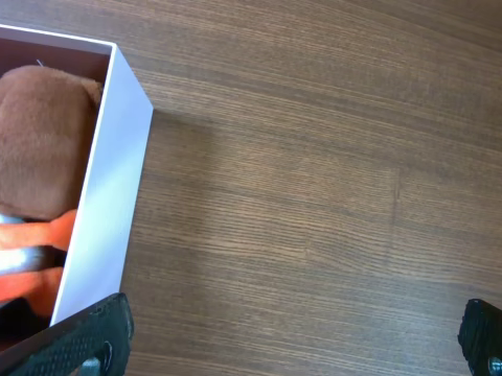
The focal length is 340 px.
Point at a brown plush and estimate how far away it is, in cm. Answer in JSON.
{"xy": [31, 124], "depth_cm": 20.0}
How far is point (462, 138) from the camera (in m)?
0.348
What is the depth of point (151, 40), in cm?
31.7
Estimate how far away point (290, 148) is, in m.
0.314
